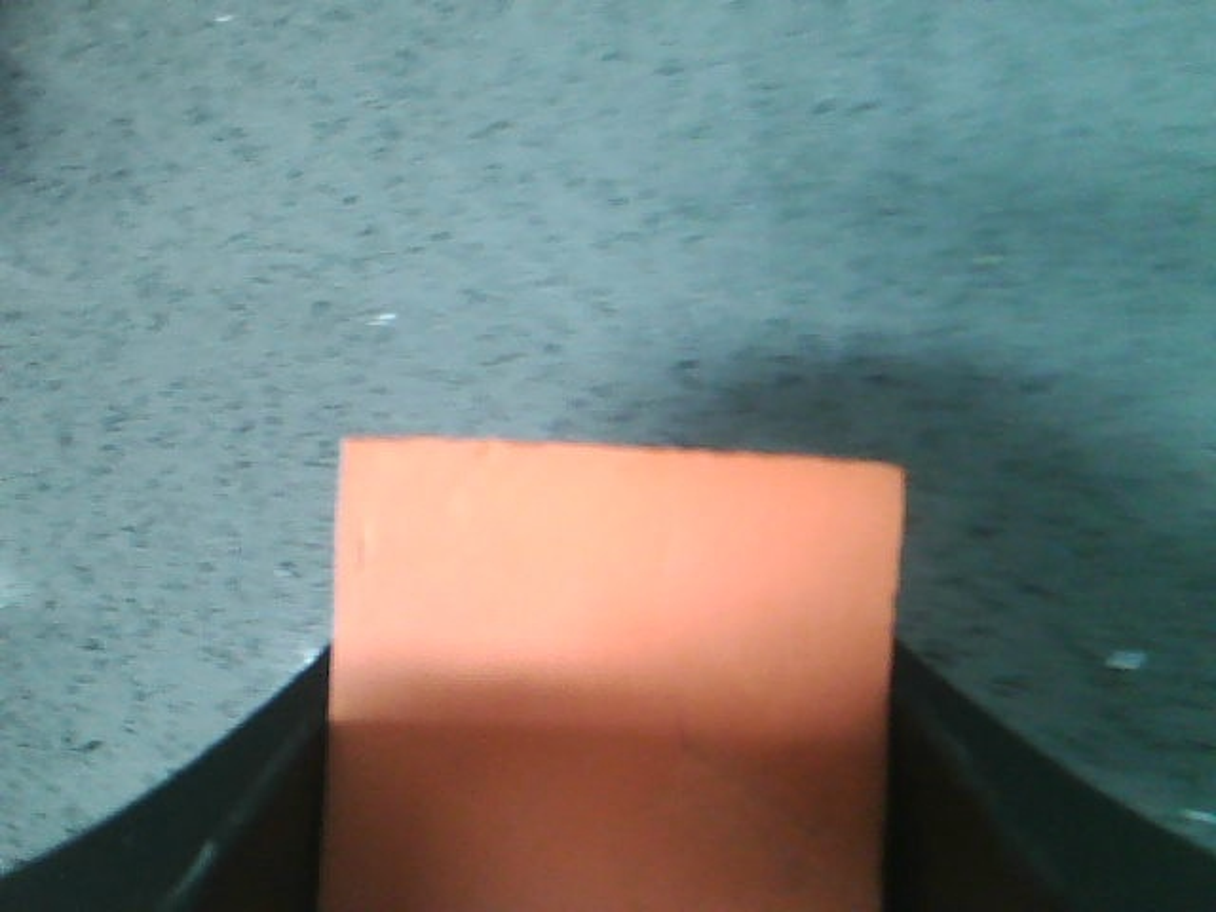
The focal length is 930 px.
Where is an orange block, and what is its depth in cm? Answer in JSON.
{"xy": [610, 683], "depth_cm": 8.7}
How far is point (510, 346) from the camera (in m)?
0.22
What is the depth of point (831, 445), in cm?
20.7
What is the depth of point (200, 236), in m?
0.24
